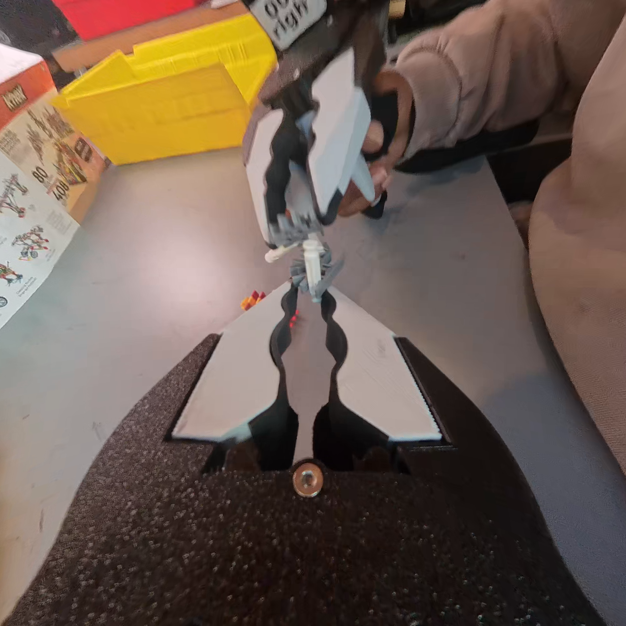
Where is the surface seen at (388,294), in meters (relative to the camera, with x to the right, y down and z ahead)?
(0.063, -0.015, 0.219)

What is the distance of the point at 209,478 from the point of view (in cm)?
5.2

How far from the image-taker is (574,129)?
0.634 feet

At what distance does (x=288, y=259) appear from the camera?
0.264 m

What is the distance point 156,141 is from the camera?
16.65 inches

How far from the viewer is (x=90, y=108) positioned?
14.87 inches

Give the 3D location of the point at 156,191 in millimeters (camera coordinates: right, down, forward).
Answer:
(-235, -182, 393)

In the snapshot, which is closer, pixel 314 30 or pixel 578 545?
pixel 578 545

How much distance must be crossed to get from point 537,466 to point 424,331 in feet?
0.312

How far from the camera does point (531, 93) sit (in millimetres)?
242

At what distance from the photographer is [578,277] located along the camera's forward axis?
158 millimetres

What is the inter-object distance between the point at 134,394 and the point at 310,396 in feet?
0.489

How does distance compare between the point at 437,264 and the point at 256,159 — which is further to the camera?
the point at 437,264

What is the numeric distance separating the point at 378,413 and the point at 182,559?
49mm

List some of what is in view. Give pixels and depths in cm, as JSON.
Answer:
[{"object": "wide matte grey tabletop", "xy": [142, 237], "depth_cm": 33.6}, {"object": "thinner white rod", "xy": [279, 253], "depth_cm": 13.3}, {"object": "tan sweatshirt sleeve", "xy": [481, 67], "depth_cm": 22.1}, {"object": "printed cardboard toy box", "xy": [34, 142], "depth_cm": 34.6}, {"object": "short white plastic rod", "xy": [311, 262], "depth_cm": 12.4}]

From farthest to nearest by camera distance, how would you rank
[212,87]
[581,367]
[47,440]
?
1. [212,87]
2. [47,440]
3. [581,367]

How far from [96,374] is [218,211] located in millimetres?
220

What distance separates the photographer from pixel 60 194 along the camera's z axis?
0.361 metres
